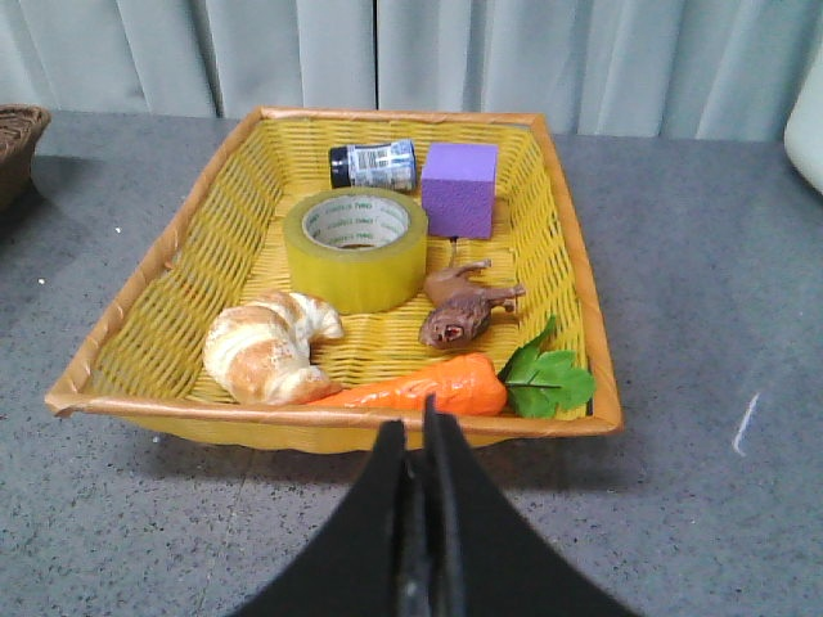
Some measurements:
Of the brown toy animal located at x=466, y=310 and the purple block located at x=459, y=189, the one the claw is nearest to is the brown toy animal.
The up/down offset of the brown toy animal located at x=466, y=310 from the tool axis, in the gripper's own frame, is 0.087 metres down.
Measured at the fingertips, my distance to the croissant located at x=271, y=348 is 0.266 metres.
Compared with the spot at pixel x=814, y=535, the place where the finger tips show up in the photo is higher.
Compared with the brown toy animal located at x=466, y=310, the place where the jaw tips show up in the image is lower.
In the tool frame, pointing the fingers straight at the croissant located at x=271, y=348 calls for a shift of 0.084 metres to the left and 0.089 metres down.
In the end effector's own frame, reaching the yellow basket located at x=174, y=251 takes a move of 0.172 metres to the left, 0.060 metres down and 0.335 metres forward.
